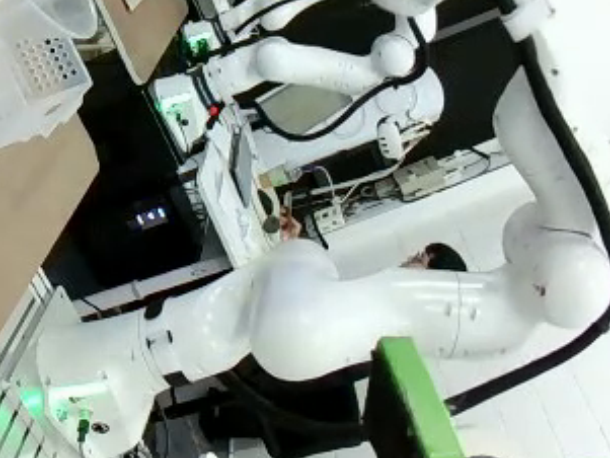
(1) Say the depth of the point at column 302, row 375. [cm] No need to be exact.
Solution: 83 cm or so.
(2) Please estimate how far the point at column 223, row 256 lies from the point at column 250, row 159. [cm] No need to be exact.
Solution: I'd say 64 cm.
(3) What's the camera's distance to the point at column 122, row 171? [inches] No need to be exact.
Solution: Looks like 81 in.
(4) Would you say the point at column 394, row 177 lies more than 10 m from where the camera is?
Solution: No.
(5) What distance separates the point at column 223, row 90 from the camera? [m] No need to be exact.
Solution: 1.94 m from the camera.
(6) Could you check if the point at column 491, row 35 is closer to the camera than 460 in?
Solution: Yes.
